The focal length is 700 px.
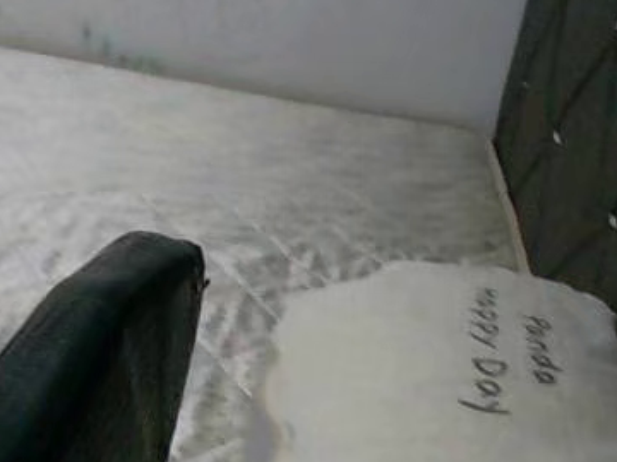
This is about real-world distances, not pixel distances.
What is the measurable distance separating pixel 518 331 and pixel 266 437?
0.20 m

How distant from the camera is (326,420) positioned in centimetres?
47.0

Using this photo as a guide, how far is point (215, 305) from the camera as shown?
0.79 meters

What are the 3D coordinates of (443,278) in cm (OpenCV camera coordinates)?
(11.8, 4.1, 60.0)

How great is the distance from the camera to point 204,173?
105.7 cm

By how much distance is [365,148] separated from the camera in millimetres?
1213

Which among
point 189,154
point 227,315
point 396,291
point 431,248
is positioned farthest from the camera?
point 189,154

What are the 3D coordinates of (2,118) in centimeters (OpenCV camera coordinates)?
(-47.7, -17.7, 113.8)

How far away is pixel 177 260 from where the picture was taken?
9.4 cm

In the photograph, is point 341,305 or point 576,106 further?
point 576,106

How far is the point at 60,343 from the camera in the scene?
0.07m

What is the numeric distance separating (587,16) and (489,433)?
624mm

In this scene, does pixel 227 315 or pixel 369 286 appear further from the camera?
pixel 227 315

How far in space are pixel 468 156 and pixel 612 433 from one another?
0.84 m

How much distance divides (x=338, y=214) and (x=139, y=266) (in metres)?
0.91

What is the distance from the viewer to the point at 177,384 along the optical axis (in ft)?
0.32

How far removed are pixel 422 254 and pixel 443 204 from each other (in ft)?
0.52

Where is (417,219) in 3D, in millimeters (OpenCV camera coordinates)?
(160, -17, 1006)

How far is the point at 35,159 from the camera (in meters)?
1.03

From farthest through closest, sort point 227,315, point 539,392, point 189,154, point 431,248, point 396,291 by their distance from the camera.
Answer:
point 189,154 → point 431,248 → point 227,315 → point 396,291 → point 539,392

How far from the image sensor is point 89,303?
2.97 inches

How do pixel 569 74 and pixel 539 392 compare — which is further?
pixel 569 74

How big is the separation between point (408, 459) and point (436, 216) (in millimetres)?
645
